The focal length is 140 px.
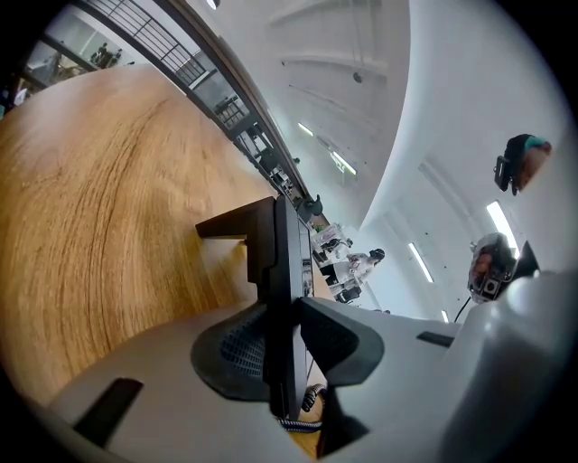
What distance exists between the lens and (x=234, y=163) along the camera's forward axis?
15.99 inches

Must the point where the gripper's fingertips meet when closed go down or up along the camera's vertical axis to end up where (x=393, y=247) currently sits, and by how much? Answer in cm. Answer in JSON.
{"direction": "down", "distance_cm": 49.8}

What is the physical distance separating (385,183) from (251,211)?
8.777 ft

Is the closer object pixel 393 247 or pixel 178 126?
pixel 178 126

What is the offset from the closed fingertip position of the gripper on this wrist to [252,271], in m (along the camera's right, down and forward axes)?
(-0.033, -0.025, -0.016)

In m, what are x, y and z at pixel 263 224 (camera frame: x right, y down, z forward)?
(-0.017, -0.005, 0.096)

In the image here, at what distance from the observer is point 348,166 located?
3.976m

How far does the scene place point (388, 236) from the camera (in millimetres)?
4214

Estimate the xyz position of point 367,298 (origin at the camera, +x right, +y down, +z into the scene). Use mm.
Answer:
(2772, 2354, 4107)

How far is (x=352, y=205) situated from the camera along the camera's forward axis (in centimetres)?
488.2

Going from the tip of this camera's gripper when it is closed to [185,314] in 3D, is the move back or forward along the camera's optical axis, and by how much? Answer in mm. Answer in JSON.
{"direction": "back", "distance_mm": 33}

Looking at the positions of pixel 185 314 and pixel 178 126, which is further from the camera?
pixel 178 126

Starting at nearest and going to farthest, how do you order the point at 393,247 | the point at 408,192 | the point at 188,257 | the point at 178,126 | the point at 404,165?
the point at 188,257
the point at 178,126
the point at 404,165
the point at 408,192
the point at 393,247

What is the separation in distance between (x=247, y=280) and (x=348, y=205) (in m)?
5.458

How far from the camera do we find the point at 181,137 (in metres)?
0.178

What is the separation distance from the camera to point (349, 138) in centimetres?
338.1

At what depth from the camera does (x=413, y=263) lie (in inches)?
146.60

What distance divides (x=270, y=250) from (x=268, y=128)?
84.9cm

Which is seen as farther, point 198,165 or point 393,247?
point 393,247

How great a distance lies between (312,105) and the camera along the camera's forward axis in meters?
3.674

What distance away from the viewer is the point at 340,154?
418.4 cm

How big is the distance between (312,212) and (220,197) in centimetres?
133.5

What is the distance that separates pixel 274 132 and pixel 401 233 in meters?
5.177

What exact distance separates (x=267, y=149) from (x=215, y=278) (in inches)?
108.38

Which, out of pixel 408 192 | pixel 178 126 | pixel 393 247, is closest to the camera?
pixel 178 126

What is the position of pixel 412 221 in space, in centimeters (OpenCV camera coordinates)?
(360.2, -30.7, 314.5)

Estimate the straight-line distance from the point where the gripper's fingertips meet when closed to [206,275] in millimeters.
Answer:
87
